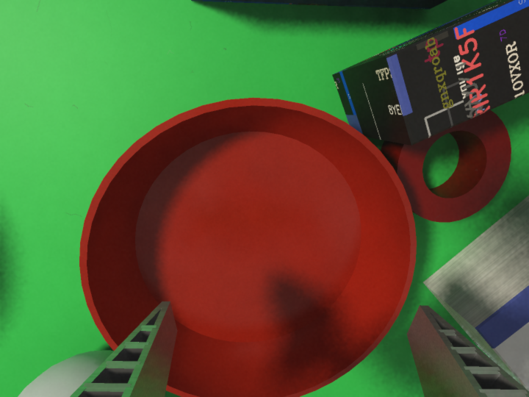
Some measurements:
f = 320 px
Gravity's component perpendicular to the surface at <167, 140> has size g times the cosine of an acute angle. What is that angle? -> Roughly 69°.
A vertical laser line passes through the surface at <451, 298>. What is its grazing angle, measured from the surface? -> Roughly 0°.
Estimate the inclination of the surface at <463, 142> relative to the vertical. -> Roughly 0°.
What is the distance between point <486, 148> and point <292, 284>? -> Roughly 114mm.
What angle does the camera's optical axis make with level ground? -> Roughly 74°.
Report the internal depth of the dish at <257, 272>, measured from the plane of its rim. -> Roughly 28mm.
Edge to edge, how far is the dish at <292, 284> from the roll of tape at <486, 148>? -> Roughly 8mm.
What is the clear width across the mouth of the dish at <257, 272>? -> Roughly 136mm.
